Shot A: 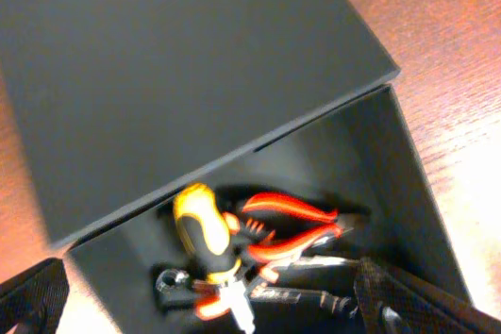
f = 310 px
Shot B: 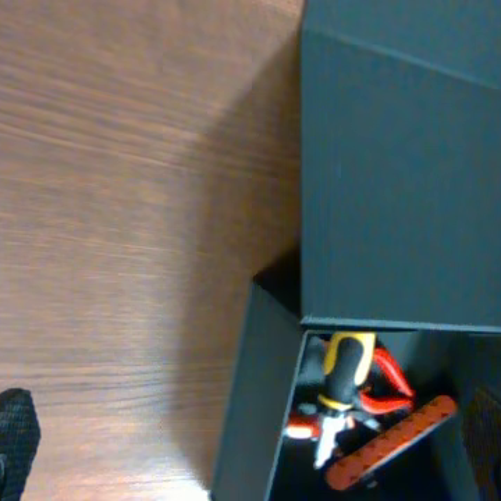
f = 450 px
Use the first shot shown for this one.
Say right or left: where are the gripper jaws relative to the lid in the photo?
Right.
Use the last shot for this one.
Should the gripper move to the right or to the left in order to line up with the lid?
Right.
